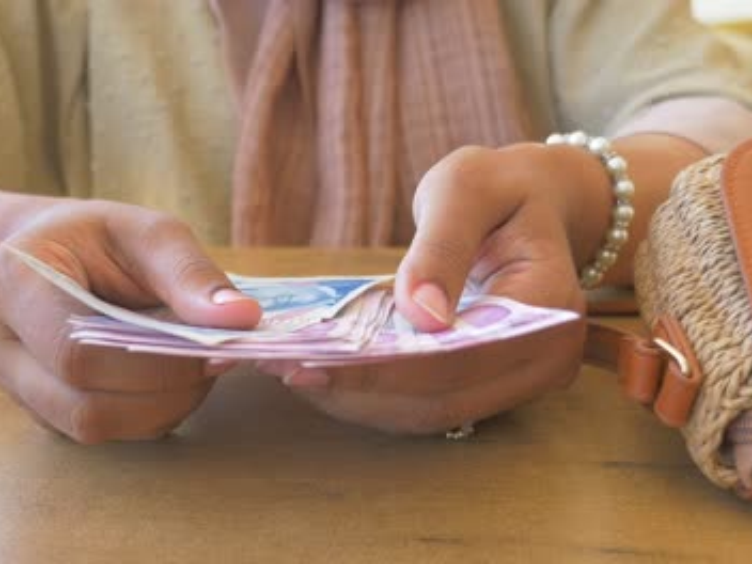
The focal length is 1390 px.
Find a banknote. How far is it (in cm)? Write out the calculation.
Location: (304, 323)
Edges: (73, 319), (573, 319)
Apparent span = 573 - 73 = 500 px
Physical span ~ 15.1 cm
Distance = focal length * physical span / apparent span = 1390 * 15.1 / 500 = 42.0 cm
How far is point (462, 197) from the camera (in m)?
0.467
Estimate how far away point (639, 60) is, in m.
0.759
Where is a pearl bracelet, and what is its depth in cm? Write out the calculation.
Location: (618, 206)
Edges: (597, 137), (601, 280)
Apparent span = sqrt((601 - 597)**2 + (280 - 137)**2) = 143 px
Physical span ~ 5.9 cm
Distance = focal length * physical span / apparent span = 1390 * 5.9 / 143 = 57.3 cm
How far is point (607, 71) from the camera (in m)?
0.771
